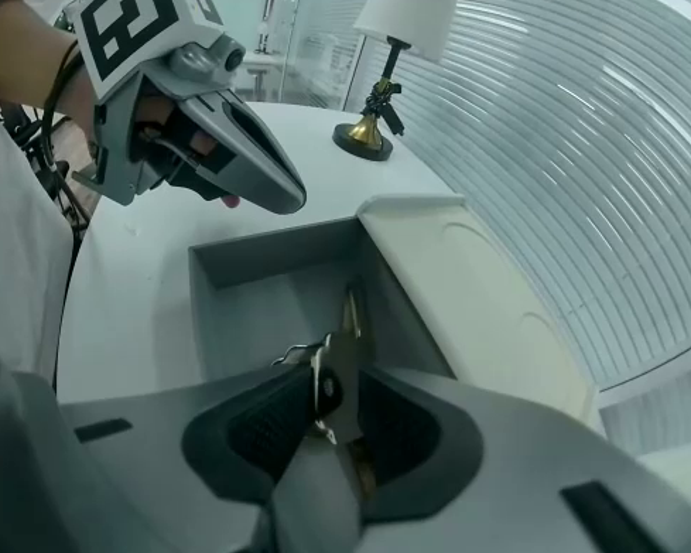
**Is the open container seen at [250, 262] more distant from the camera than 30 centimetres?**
no

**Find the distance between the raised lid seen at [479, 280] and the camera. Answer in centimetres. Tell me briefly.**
It's about 15.6 centimetres away.

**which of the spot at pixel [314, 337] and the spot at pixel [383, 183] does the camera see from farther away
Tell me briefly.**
Looks like the spot at pixel [383, 183].

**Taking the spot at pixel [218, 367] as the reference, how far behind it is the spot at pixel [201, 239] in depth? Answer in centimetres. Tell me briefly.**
Depth difference is 6.1 centimetres.

